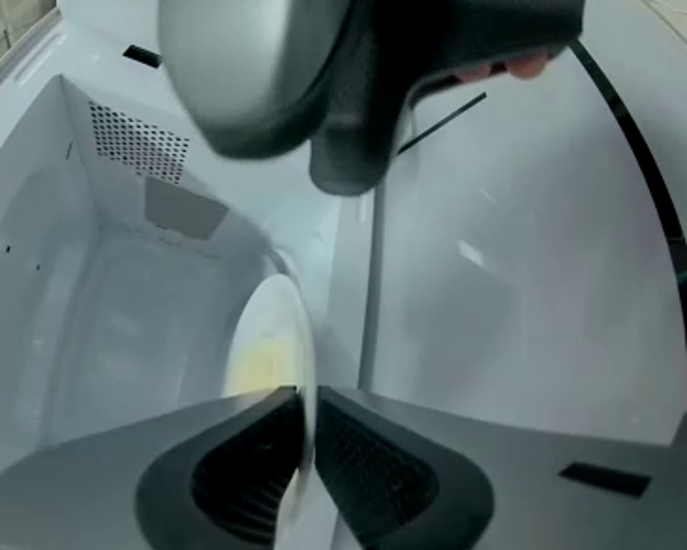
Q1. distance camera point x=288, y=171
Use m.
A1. about 0.164 meters

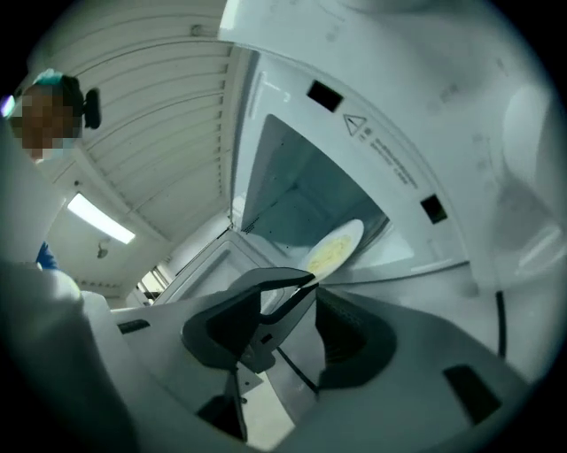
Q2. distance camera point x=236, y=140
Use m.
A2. about 0.129 meters

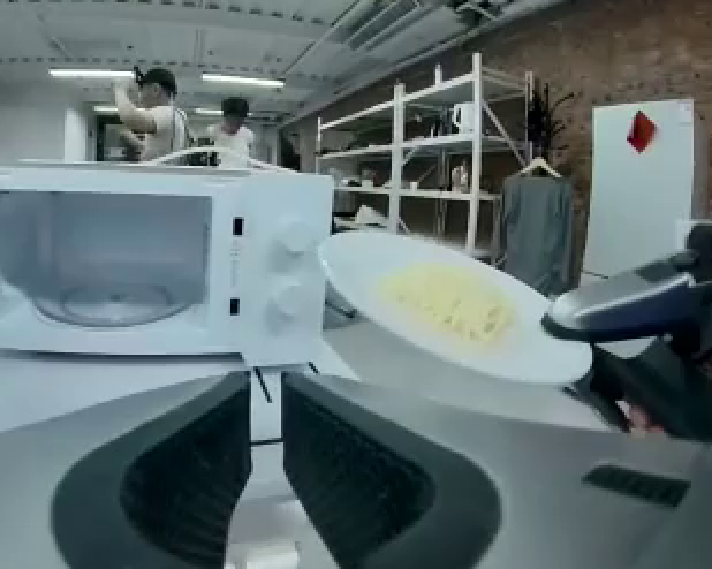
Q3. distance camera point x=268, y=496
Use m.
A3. about 0.282 meters

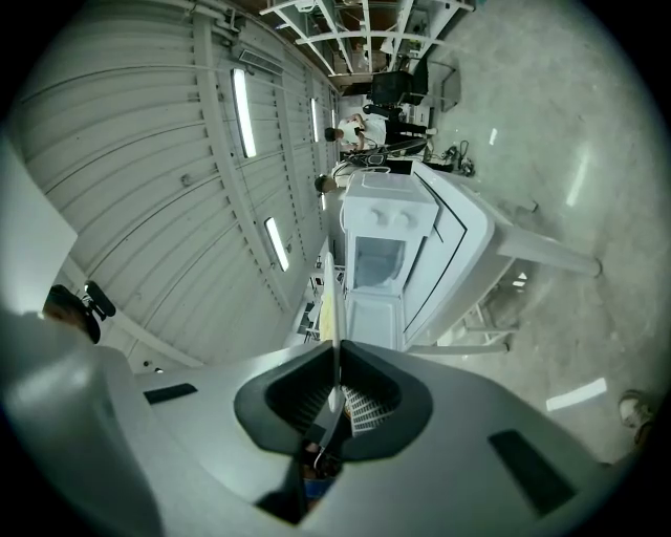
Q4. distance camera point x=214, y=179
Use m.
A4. about 1.593 meters

